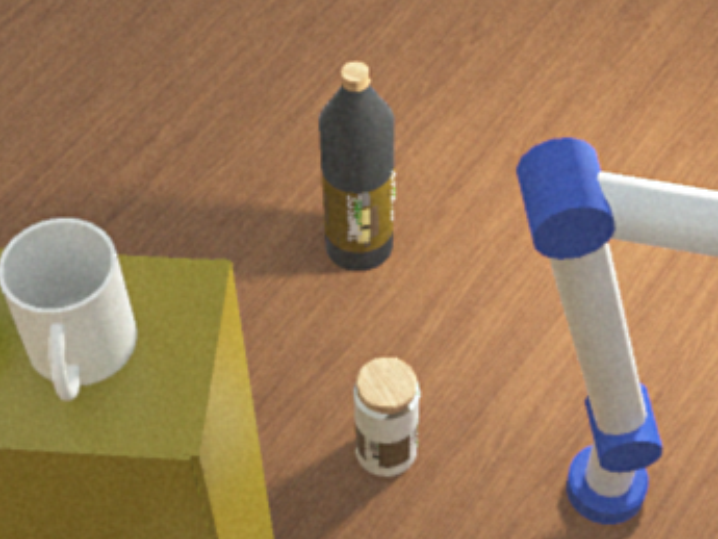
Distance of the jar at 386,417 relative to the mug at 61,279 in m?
Approximately 0.54 metres

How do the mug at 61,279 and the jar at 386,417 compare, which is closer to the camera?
The mug

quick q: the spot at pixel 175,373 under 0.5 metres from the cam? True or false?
False

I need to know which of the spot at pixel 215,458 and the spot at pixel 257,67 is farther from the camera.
The spot at pixel 257,67

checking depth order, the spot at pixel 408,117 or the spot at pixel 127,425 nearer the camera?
The spot at pixel 127,425

